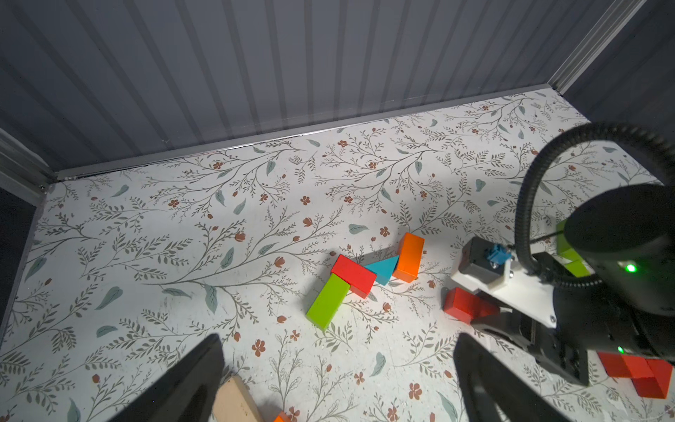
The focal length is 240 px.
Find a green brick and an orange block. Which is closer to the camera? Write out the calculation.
Green brick: at (322, 311), depth ~ 29.5 cm
Orange block: at (411, 245), depth ~ 34.8 cm
Comparison: 29.5 < 34.8
Closer to the camera: green brick
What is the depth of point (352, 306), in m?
0.328
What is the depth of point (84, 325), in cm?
29.4
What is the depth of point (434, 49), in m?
0.479
